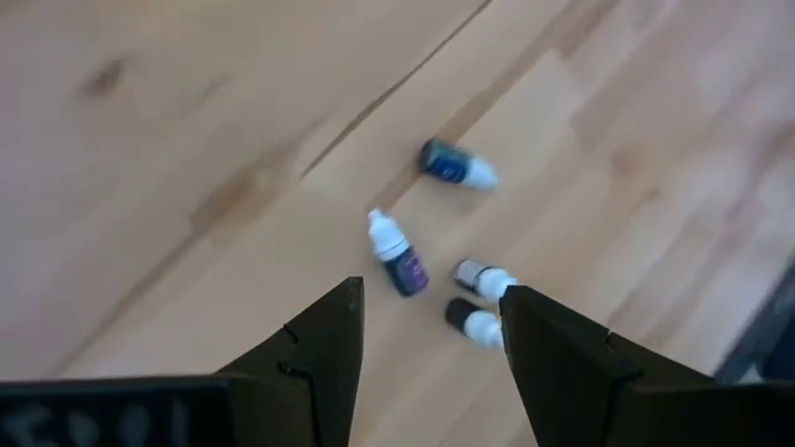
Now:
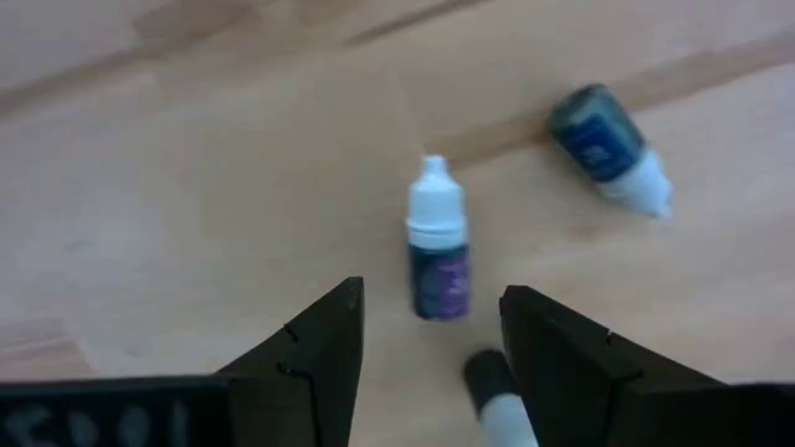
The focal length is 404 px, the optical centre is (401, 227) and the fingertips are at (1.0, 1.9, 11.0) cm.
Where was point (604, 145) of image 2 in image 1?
[449, 167]
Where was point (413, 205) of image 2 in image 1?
[373, 240]
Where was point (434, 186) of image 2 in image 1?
[380, 225]
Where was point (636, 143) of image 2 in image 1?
[464, 158]
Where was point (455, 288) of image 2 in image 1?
[416, 271]
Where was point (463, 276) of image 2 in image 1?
[417, 262]
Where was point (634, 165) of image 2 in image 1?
[468, 169]
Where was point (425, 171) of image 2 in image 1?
[372, 220]
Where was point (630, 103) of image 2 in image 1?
[453, 137]
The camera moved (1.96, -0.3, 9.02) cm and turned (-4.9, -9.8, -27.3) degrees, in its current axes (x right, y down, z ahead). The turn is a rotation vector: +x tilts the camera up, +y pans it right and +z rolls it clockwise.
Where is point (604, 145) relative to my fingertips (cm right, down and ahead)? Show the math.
Match in image 1: (449, 167)
Lens distortion: small
With the camera's turn undone = (449, 167) rotated by (4.9, 9.8, 27.3) degrees = (552, 176)
Shift in x = 552 − 604 = -52 px
Pixels from centre = 552 − 401 = 151 px
Depth = (focal length × move right − pixels from centre × move ahead) ÷ shift = (404 × 1.96 − 151 × 9.02) ÷ (-52) = (791.84 − 1362.02) ÷ (-52) = -570.18 ÷ (-52) = 11.0 cm
Right of the camera = (x − centre x) × depth ÷ focal length = (604 − 401) × 11.0 ÷ 404 = 5.5 cm
Down from the camera = (y − centre y) × depth ÷ focal length = (145 − 227) × 11.0 ÷ 404 = -2.2 cm
From the fingertips = (right, down, depth) − fingertips = (5.5, -2.2, 11.0) − (1.0, 1.9, 11.0) = (4.5, -4.1, 0.0) cm
Between the fingers? no
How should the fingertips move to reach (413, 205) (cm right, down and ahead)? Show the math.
Match in image 1: (373, 240)
Lens distortion: small
With the camera's turn undone = (373, 240) rotated by (4.9, 9.8, 27.3) degrees = (445, 209)
Shift in x = 445 − 413 = 32 px
Pixels from centre = 445 − 401 = 44 px
Depth = (focal length × move right − pixels from centre × move ahead) ÷ shift = (404 × 1.96 − 44 × 9.02) ÷ 32 = (791.84 − 396.88) ÷ 32 = 394.96 ÷ 32 = 12.3 cm
Right of the camera = (x − centre x) × depth ÷ focal length = (413 − 401) × 12.3 ÷ 404 = 0.4 cm
Down from the camera = (y − centre y) × depth ÷ focal length = (205 − 227) × 12.3 ÷ 404 = -0.7 cm
From the fingertips = (right, down, depth) − fingertips = (0.4, -0.7, 12.3) − (1.0, 1.9, 11.0) = (-0.6, -2.6, 1.3) cm
Between the fingers? no
